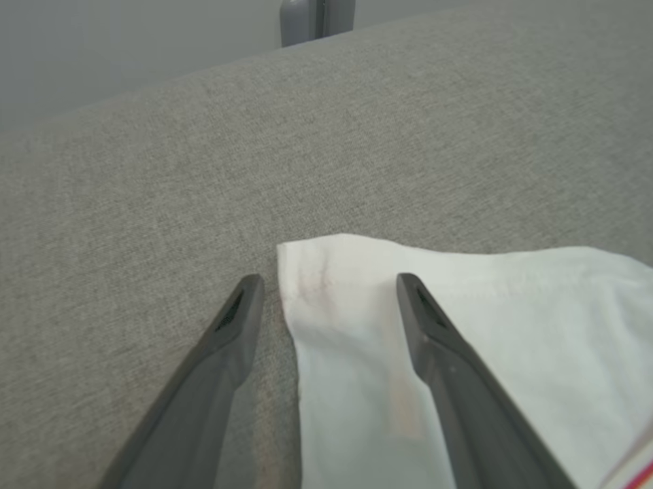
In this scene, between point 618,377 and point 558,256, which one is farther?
point 558,256

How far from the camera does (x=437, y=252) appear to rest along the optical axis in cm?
13.5

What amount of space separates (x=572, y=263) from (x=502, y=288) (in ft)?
0.115

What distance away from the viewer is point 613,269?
0.430 feet

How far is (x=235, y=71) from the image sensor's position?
188 mm

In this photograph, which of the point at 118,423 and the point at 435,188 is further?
the point at 435,188

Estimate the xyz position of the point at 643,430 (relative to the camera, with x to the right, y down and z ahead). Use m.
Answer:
(0.110, 0.065, 0.104)

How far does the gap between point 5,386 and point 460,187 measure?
18.5cm

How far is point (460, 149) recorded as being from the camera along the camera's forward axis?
0.164 metres

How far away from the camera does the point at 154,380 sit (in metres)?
0.106

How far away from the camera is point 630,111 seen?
195 millimetres

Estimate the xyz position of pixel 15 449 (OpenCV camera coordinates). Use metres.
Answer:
(-0.093, 0.061, 0.094)

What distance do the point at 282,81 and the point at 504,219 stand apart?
134 mm

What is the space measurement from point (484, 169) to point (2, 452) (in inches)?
8.21

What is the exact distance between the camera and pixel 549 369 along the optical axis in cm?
11.3

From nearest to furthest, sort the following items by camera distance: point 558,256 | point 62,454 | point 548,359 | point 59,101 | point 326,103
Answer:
1. point 62,454
2. point 548,359
3. point 558,256
4. point 326,103
5. point 59,101

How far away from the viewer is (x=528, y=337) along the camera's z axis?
0.118 m
